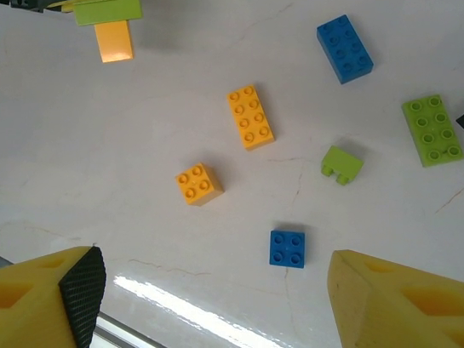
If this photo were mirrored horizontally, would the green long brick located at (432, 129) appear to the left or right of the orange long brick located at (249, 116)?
Left.

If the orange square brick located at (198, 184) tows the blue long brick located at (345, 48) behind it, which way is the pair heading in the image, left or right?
Left.

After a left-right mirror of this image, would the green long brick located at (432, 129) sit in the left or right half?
Left.

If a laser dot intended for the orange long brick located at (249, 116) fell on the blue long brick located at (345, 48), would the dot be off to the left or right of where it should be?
Right.

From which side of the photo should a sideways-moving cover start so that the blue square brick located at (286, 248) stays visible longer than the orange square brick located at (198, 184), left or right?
Left.

